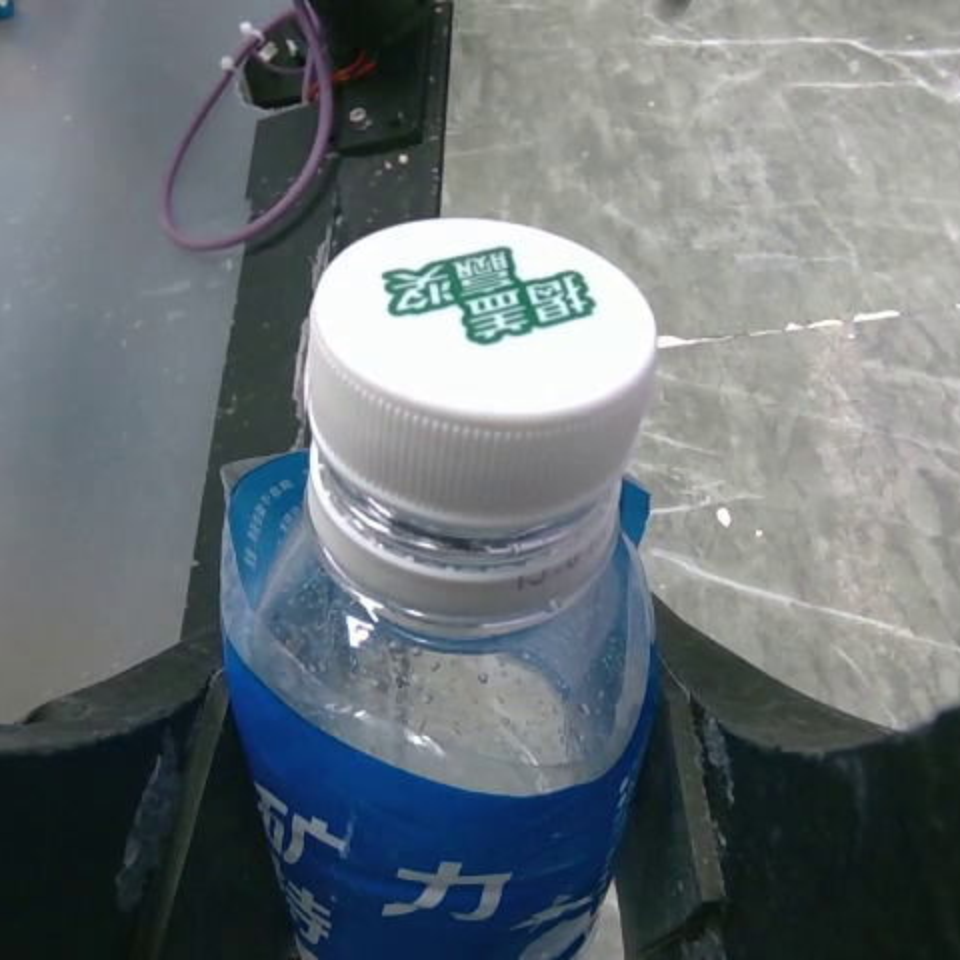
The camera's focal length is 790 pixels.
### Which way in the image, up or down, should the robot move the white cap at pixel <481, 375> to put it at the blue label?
down

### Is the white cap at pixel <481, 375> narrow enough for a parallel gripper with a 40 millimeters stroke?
yes

